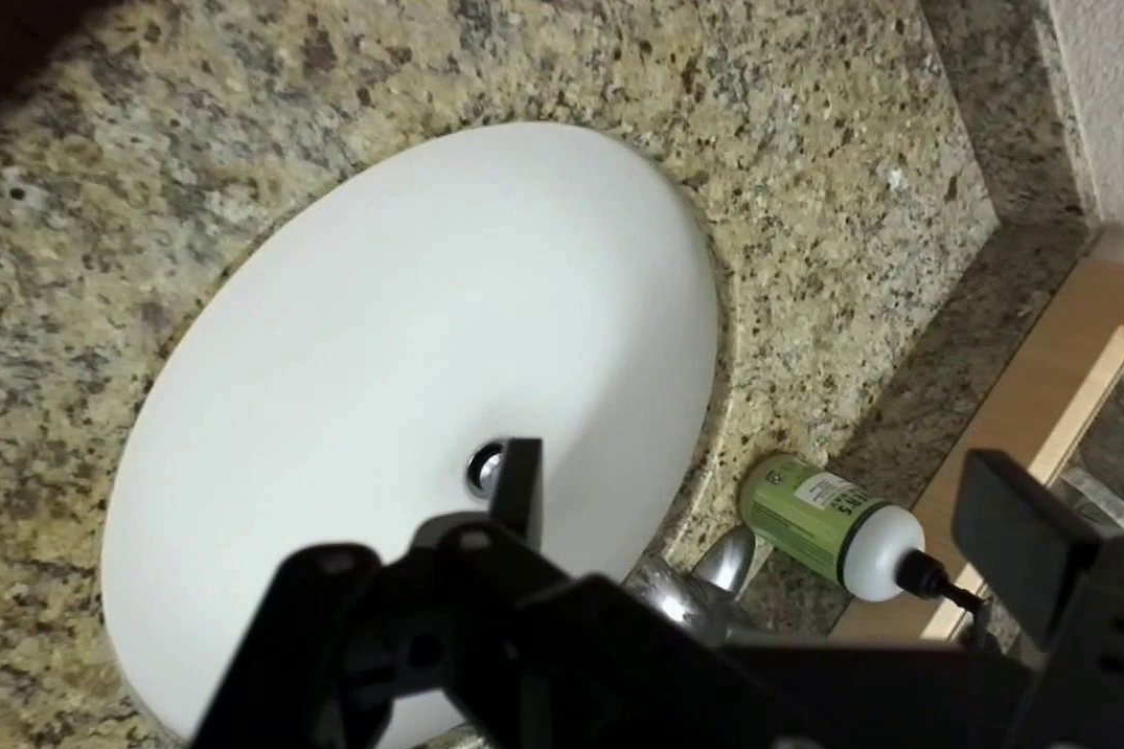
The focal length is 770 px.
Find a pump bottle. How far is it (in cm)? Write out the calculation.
Pixel: (809, 523)
Edges: (743, 484), (982, 604)
Apparent size = sqrt((982 - 743)^2 + (604 - 484)^2) = 267 px
Real size: about 18.1 cm
Distance = focal length * real size / apparent size = 770 * 18.1 / 267 = 52.2 cm
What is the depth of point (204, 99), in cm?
31.2
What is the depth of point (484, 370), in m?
0.447
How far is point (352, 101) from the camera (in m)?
0.343
